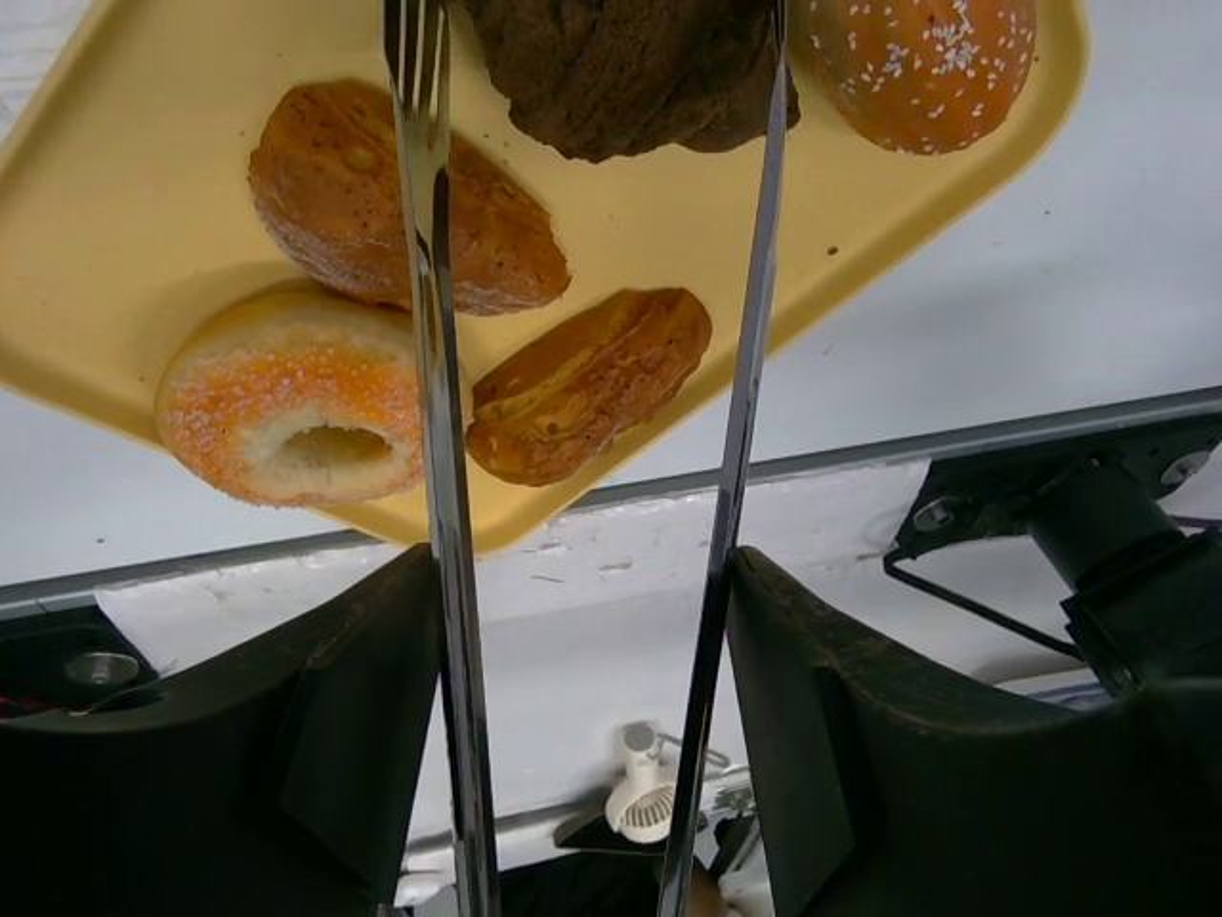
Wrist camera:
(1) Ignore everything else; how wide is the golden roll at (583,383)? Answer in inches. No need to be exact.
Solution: Somewhere near 2 in.
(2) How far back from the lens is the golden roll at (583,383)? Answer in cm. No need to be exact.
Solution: Looks like 27 cm.
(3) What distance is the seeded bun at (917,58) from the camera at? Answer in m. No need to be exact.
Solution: That's 0.18 m.
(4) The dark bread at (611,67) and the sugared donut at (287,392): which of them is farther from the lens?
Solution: The sugared donut is farther.
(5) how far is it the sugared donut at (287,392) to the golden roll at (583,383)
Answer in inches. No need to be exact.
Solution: Roughly 4 in.
